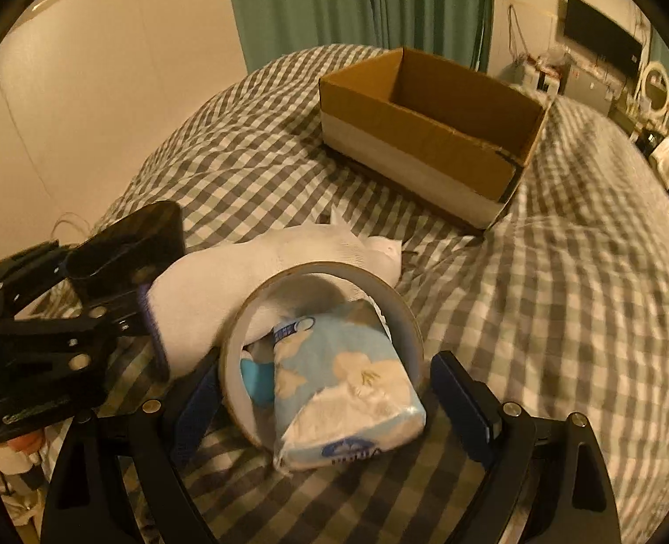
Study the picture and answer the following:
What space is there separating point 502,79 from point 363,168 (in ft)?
7.15

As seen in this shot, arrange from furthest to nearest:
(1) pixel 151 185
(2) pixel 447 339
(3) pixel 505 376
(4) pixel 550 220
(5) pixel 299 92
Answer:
(5) pixel 299 92 > (1) pixel 151 185 > (4) pixel 550 220 > (2) pixel 447 339 > (3) pixel 505 376

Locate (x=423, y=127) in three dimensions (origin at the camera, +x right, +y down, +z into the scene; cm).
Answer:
(7.4, -12.1, 19.4)

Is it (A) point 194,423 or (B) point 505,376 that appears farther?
(B) point 505,376

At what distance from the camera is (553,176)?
0.762 ft

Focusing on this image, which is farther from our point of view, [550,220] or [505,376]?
[550,220]

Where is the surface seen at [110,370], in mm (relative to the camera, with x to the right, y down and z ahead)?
(-130, 56, 109)

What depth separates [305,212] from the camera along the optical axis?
227mm

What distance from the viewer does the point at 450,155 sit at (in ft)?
0.65

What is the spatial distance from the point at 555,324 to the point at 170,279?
0.18 metres

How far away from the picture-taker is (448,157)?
20.1cm

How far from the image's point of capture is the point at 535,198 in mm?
240

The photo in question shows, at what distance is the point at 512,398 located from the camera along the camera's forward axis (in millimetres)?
86

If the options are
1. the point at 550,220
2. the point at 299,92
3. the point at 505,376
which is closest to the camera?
the point at 505,376

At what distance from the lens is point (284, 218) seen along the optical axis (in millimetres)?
211

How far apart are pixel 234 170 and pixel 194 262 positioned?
0.13m

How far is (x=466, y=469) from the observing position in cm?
7.0

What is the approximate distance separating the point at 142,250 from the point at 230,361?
6.7 cm

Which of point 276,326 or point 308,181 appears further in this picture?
point 308,181

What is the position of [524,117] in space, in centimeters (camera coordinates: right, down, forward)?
(24.7, -20.2, 24.6)

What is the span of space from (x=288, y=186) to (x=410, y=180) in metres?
0.12

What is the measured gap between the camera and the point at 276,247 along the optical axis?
13.0 cm

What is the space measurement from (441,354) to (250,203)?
173mm
